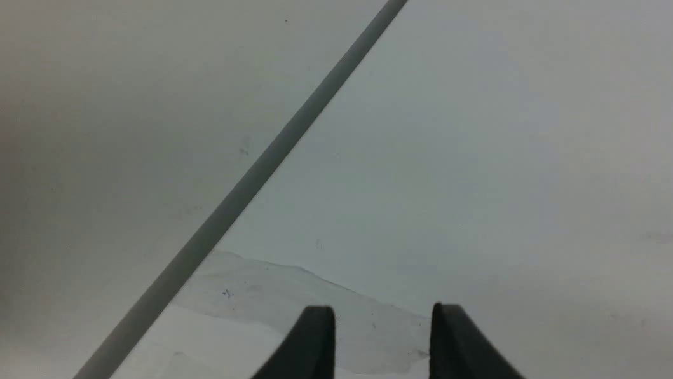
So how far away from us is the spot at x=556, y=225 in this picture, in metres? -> 0.366m
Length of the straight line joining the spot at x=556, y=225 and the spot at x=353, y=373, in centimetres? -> 16.0cm
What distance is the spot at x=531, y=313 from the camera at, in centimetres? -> 32.9cm
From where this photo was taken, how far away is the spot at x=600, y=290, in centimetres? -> 32.9cm
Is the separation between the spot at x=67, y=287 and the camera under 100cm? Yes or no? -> yes
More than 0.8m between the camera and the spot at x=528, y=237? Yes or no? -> no
